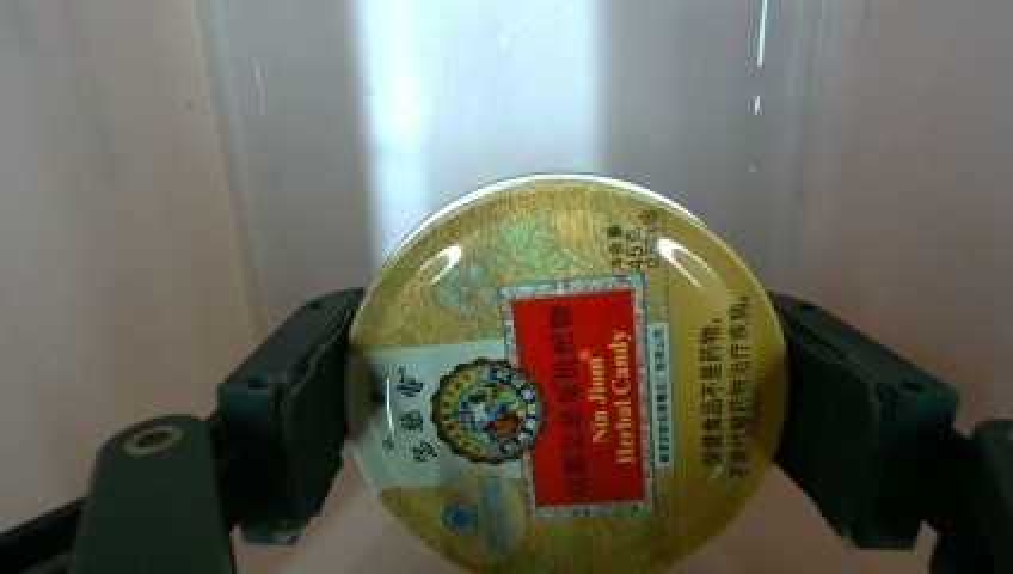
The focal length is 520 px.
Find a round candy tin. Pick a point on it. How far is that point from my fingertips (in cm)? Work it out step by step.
Where the fingertips would meet: pixel (546, 316), depth ≈ 11.2 cm
Round candy tin: pixel (567, 412), depth ≈ 7.2 cm
Forward = object depth - fingertip depth = 7.2 - 11.2 = -4.0 cm
Right of the fingertips ≈ 0.0 cm
Down from the fingertips ≈ 1.1 cm
Total distance = √(forward² + right² + down²) = √((-4.0)² + 0.0² + 1.1²) = 4.1 cm
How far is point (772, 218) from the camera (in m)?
0.126
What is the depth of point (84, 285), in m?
0.142
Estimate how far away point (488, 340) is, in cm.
7.0
